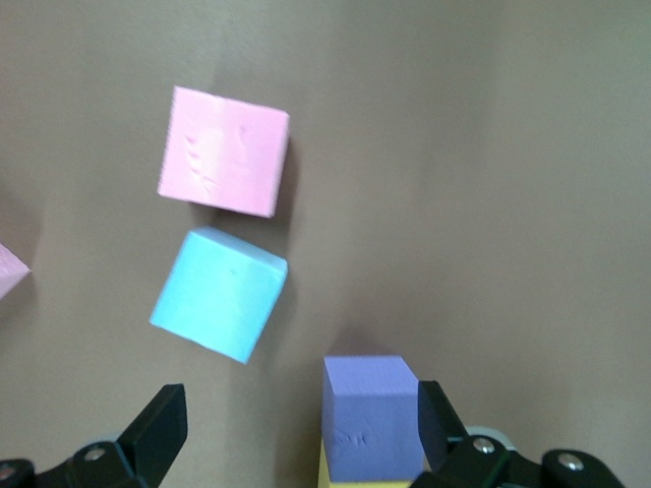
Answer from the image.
Q1. Determine the left-right offset of the light blue block at x=225, y=284 from the fingertips. Report lengths in cm.
A1. 4.8 centimetres left

Q2. Ignoring left-right and up-down, how far ahead of the fingers along the tool axis is the purple block at x=369, y=421 in cm?
A2. 7.2 centimetres

Q3. How far are the pincers' tips from the pink block at x=227, y=144 in cm?
A3. 13.8 centimetres

Q4. How far in front of the tool tip does the light blue block at x=225, y=284 sit along the approach axis, ignoring sideways offset in cm?
A4. 7.0 centimetres

Q5. What is the vertical displacement of the light blue block at x=225, y=284 from the gripper axis in the gripper's own frame in cm?
A5. 2.9 centimetres up

Q6. What up/down adjustment of the end effector, in its own frame, centers it on the purple block at x=369, y=421 in cm?
A6. 5.8 centimetres down

